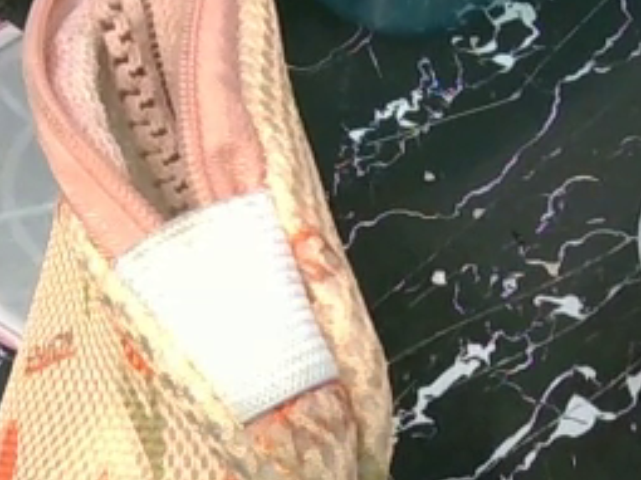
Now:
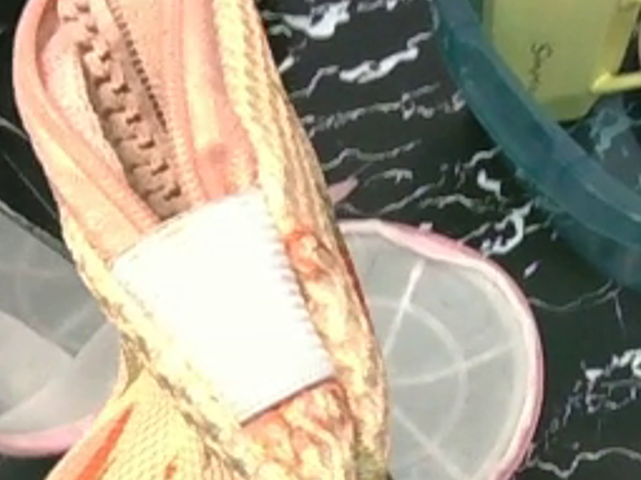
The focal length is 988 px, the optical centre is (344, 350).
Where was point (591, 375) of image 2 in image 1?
[356, 136]
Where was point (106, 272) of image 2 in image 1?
moved
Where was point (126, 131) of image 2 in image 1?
moved
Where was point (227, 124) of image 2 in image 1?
moved
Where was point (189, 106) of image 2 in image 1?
moved
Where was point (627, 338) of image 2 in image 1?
[387, 87]
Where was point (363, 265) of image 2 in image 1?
hidden
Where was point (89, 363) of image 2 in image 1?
out of view
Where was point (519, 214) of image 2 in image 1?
out of view
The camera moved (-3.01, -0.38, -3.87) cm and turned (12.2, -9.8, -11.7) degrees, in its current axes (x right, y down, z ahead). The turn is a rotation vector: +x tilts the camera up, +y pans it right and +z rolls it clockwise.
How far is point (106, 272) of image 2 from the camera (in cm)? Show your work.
In image 1: it moved, so can't triangulate
Depth by eye ≈ 10.7 cm
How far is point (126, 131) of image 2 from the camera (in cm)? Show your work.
In image 1: it moved, so can't triangulate
Depth by eye ≈ 11.7 cm
